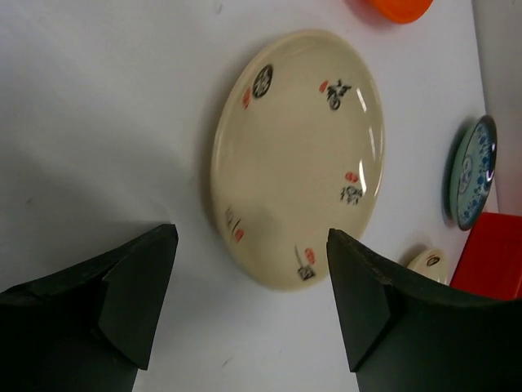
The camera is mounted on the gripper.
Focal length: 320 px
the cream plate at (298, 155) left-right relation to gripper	Right
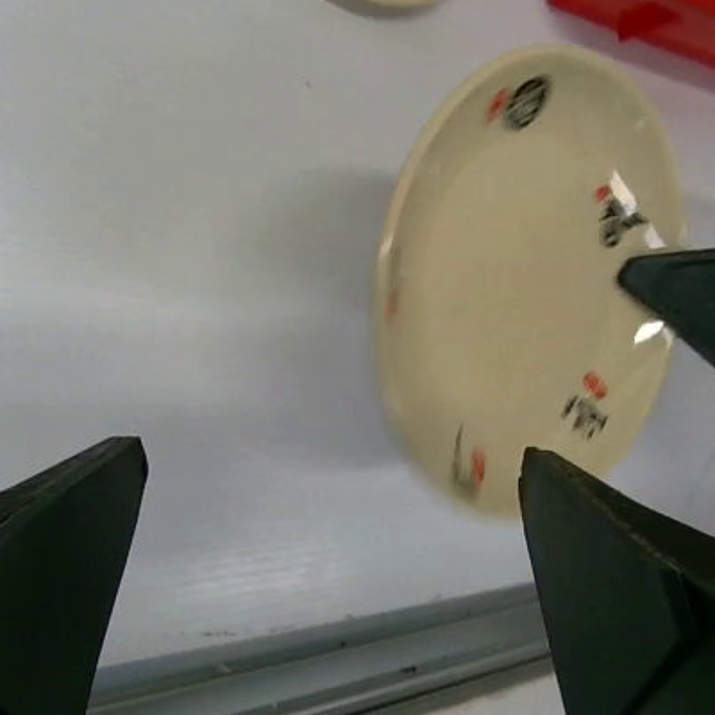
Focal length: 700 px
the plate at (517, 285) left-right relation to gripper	Right
